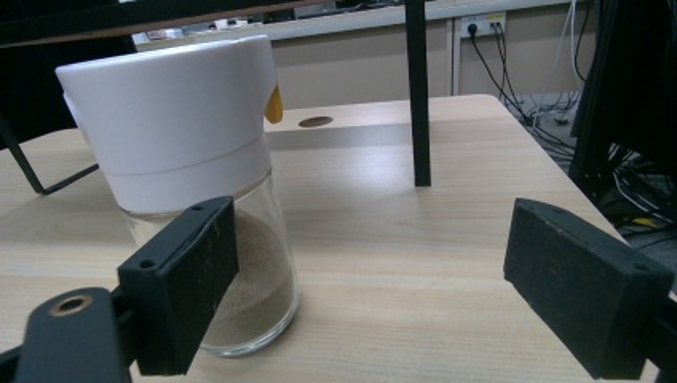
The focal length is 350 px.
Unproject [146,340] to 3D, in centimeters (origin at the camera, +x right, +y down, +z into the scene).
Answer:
(-3.5, 2.7, 6.2)

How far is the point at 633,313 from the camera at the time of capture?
0.063 meters

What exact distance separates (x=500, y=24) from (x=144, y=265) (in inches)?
62.60

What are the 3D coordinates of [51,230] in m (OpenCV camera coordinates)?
(-0.234, 0.032, 0.282)

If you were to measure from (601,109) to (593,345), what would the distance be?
1344mm

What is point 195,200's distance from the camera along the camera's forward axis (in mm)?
111

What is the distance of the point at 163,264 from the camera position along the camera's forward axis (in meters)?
0.061

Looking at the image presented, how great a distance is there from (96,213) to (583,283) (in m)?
0.351

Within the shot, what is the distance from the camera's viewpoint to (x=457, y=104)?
48.8 centimetres

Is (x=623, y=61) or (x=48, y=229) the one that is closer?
(x=48, y=229)

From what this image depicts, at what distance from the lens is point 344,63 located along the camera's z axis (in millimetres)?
1506

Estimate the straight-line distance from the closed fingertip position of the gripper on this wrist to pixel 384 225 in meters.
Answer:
0.120

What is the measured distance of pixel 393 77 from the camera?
4.904ft

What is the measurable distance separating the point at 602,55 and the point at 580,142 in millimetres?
284

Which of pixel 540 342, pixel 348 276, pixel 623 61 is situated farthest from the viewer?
pixel 623 61

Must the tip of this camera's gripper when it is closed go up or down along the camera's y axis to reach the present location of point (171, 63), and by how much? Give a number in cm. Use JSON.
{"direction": "up", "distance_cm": 4.1}

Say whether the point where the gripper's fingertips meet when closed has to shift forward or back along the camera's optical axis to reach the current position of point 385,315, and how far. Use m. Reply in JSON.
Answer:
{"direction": "forward", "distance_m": 0.047}

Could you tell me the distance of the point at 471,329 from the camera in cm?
14.7

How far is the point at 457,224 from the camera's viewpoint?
22.0cm

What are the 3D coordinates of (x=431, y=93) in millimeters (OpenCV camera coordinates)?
(404, -426, 1500)

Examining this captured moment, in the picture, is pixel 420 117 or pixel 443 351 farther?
pixel 420 117

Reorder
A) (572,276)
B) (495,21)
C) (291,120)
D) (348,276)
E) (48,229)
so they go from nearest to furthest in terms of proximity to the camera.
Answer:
(572,276)
(348,276)
(48,229)
(291,120)
(495,21)

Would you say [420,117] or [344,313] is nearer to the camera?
[344,313]

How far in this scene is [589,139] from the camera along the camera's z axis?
1.157 meters

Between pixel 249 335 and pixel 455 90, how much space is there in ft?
4.993

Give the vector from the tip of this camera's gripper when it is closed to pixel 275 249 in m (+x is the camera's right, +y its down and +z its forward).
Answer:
(-0.034, 0.016, 0.025)

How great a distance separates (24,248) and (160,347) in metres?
0.286
